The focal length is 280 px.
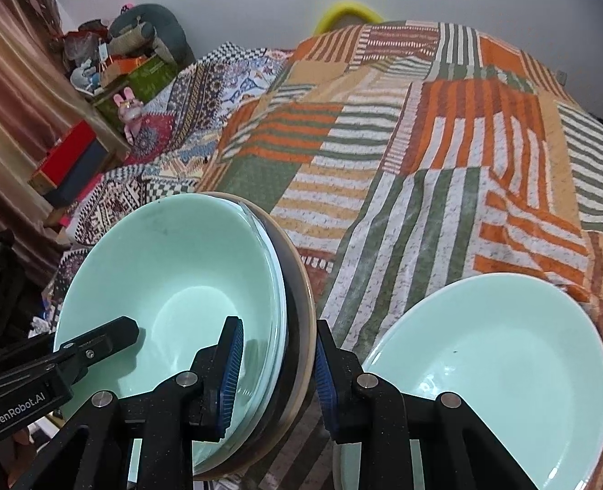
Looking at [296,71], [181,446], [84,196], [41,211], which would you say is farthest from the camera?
[41,211]

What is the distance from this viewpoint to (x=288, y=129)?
13.08 inches

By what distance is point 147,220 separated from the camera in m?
0.149

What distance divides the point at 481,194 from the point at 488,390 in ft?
0.447

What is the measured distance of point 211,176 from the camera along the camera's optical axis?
372mm

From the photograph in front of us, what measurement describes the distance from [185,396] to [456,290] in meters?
0.153

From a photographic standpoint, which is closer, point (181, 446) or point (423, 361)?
point (181, 446)

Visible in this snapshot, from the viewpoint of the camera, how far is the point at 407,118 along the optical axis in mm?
287

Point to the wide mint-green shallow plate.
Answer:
[495, 366]

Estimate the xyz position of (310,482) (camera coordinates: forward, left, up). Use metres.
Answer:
(0.127, -0.010, -0.145)

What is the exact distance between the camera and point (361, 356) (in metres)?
0.169

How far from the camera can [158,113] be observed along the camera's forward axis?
747 millimetres

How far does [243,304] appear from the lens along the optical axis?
141mm

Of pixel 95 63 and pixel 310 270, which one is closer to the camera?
pixel 310 270

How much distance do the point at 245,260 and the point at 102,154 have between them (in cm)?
103.4

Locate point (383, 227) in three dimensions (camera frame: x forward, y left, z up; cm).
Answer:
(21.2, -6.4, 1.4)

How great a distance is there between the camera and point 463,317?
147 mm

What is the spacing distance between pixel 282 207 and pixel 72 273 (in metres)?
0.527
